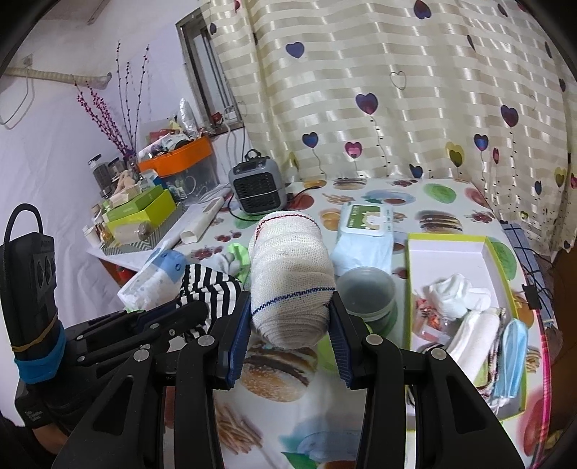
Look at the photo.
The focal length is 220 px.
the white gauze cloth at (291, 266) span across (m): 0.043
